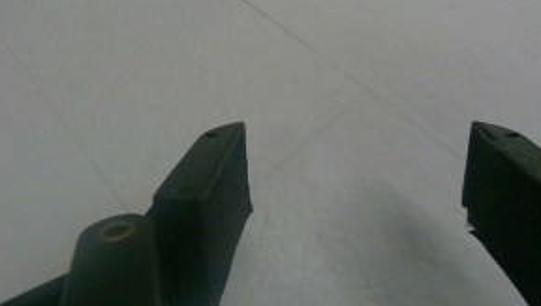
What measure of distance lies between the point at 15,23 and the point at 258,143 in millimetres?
139

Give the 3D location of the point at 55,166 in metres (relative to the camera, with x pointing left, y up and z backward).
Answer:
(0.077, -0.004, -0.159)

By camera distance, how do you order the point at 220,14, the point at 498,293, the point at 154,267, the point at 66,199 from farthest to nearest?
1. the point at 220,14
2. the point at 66,199
3. the point at 498,293
4. the point at 154,267

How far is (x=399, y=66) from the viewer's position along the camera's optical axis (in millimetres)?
157

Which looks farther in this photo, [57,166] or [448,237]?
[57,166]

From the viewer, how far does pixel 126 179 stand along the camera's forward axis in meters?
0.151

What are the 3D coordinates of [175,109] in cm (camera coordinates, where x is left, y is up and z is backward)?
(3.6, 1.7, -16.4)

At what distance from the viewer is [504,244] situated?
79 mm

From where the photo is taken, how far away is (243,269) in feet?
0.422

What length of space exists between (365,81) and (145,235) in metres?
0.113

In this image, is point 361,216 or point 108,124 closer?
point 361,216

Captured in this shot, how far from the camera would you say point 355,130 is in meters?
0.146

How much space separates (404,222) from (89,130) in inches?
4.78

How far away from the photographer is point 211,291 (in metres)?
0.075

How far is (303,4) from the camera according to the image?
0.183m

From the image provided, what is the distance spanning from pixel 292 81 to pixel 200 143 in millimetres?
80

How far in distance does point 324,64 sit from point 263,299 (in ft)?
0.300

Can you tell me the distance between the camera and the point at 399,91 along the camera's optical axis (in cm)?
15.2

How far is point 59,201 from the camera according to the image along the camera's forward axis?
0.151m

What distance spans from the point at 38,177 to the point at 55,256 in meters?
0.032

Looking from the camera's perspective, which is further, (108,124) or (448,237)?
(108,124)

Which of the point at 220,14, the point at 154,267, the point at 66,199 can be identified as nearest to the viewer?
the point at 154,267

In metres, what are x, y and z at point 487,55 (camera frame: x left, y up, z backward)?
(-0.088, 0.039, -0.153)
